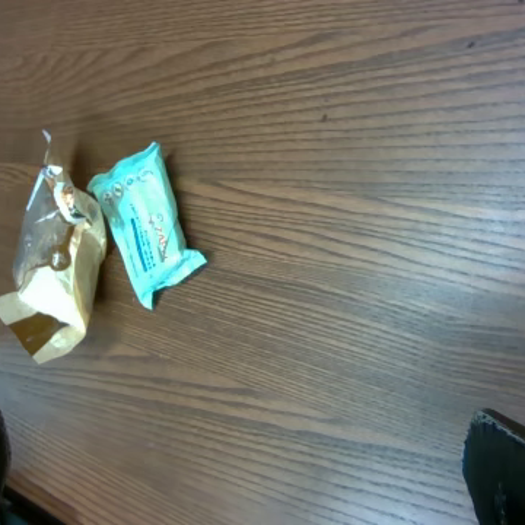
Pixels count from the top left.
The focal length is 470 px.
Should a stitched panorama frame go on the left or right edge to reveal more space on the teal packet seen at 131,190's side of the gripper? left
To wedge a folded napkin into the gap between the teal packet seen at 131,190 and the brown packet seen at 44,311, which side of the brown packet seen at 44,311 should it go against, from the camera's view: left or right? right
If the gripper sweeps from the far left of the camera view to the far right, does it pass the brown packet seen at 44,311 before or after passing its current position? before
